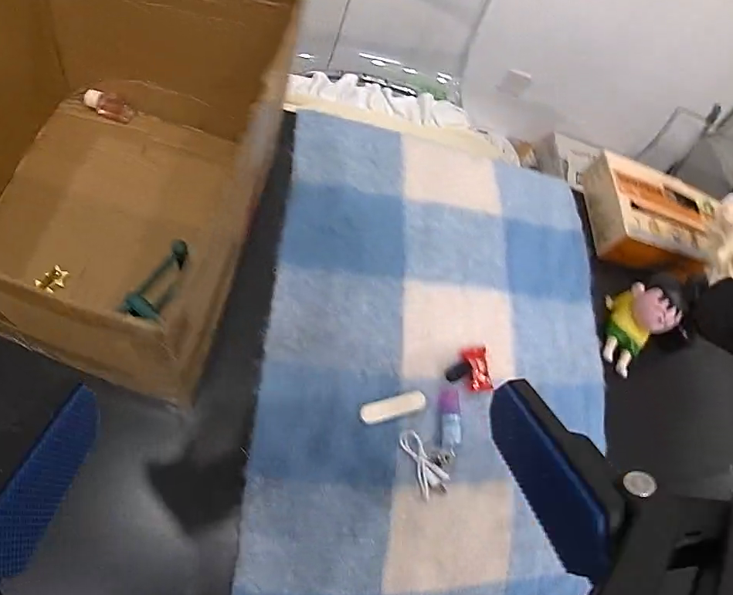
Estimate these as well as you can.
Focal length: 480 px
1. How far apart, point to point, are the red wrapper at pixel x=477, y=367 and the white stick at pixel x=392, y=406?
About 3.7 inches.
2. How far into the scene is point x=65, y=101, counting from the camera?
About 16.6 inches.
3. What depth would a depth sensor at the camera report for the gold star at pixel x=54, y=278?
About 14.0 inches.
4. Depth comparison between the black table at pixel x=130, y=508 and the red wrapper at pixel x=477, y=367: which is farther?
The red wrapper.
